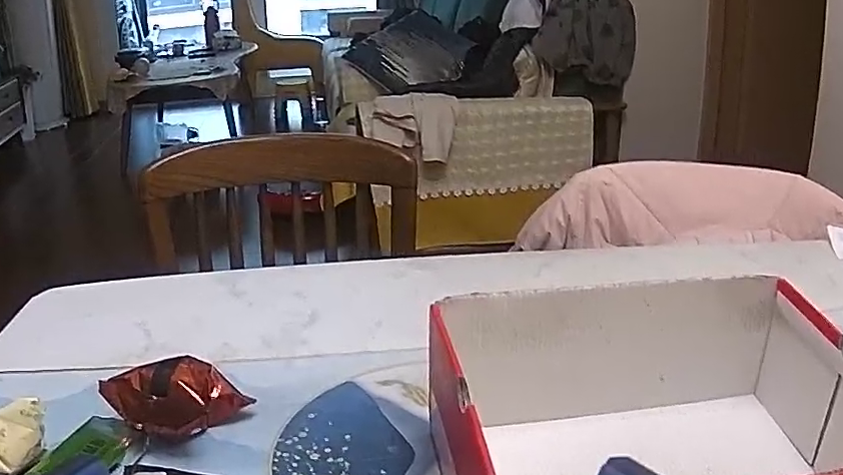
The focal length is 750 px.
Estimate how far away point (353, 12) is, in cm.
479.7
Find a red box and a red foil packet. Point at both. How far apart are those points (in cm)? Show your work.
Red box: at (730, 386), depth ≈ 54.5 cm
Red foil packet: at (179, 395), depth ≈ 50.9 cm
Gap in the image plane ≈ 42.4 cm
Depth gap = 54.5 - 50.9 = 3.6 cm
Distance = sqrt(gap in the image plane^2 + depth gap^2) = sqrt(42.4^2 + 3.6^2) = 42.6 cm
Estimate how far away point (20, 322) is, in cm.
72.2
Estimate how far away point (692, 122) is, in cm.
226.0
